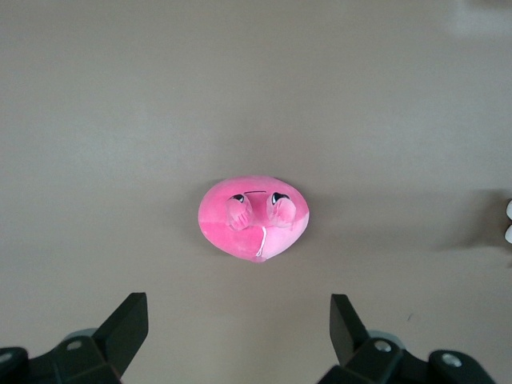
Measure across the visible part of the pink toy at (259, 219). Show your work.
True size ≈ 16.7 cm
Edges: (206, 193), (297, 238)
Size in pixels = √((297 − 206)² + (238 − 193)²) = 102 px
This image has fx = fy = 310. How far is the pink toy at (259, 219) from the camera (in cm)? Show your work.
Distance = focal length × true size / size in pixels = 310 × 16.7 / 102 = 50.8 cm
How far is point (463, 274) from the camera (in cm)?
64.9
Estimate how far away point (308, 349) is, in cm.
65.2
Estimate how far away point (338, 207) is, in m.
0.627
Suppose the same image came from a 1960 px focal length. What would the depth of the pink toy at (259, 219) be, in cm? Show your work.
Distance = focal length × true size / size in pixels = 1960 × 16.7 / 102 = 320.9 cm
